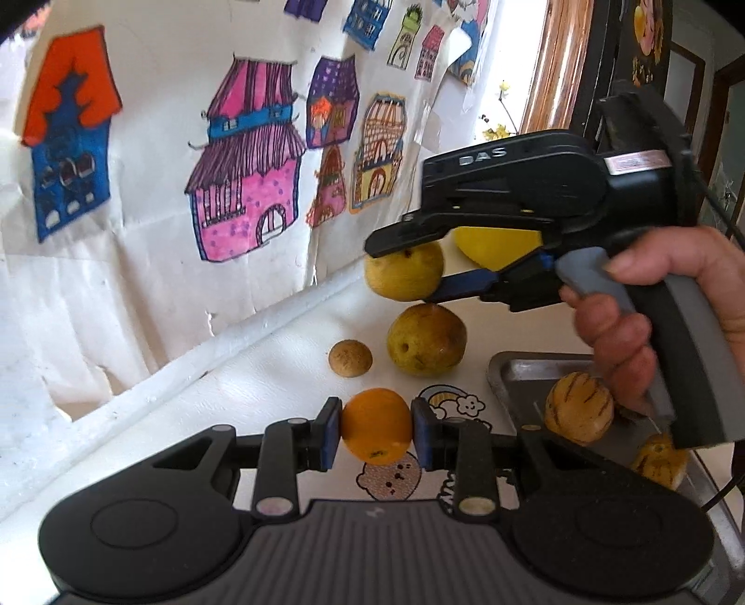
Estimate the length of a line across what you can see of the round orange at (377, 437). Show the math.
Actual size ~ 3.4 cm
Edge pixels: (377, 387), (377, 466)
Apparent size = 466 - 387 = 79 px
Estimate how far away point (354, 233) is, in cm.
28.5
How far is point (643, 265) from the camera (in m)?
0.119
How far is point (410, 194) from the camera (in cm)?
36.2
